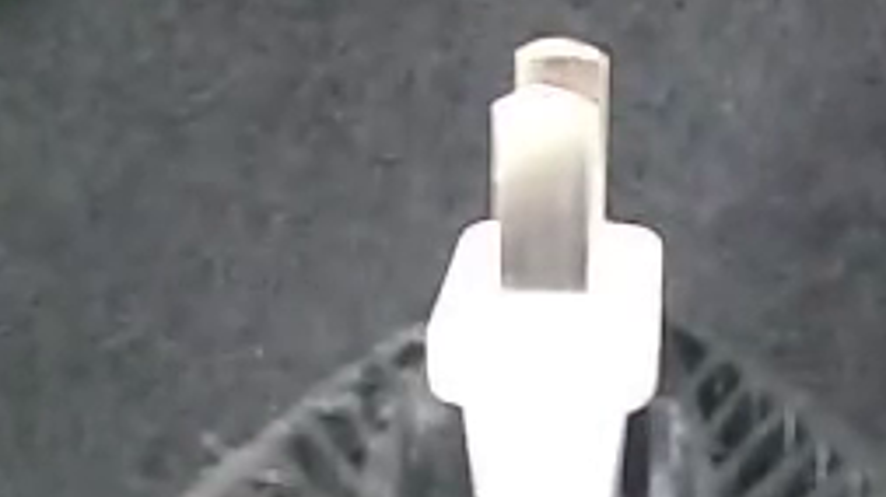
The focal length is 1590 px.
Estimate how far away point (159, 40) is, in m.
0.15
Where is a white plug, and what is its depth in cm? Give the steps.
Position in the image: (551, 285)
Edges: (457, 404), (646, 404)
Size in the image = 646 - 457 = 189 px
Physical size ~ 1.4 cm
Distance from the camera = focal length * physical size / size in the image = 1590 * 1.4 / 189 = 11.8 cm
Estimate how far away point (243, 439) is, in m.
0.15
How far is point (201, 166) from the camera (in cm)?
15.4
